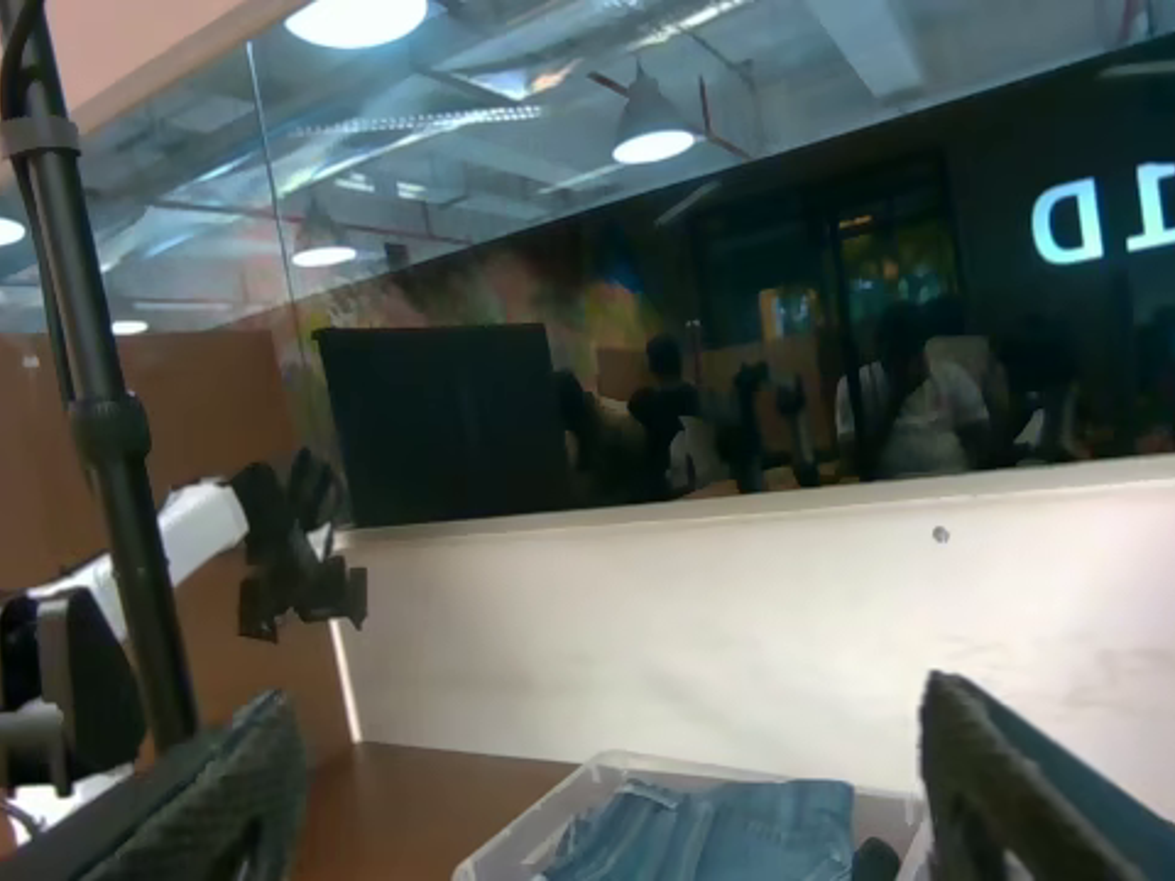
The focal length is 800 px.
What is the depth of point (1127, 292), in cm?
84.6
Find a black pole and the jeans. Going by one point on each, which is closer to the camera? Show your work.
Black pole: pixel (99, 390), depth ≈ 35.2 cm
Jeans: pixel (708, 821), depth ≈ 77.8 cm
Compare the depths: 35.2 < 77.8
Closer: black pole
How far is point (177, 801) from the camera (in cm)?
6.8
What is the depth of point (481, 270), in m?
1.296
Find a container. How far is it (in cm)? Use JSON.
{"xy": [539, 843], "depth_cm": 82.6}
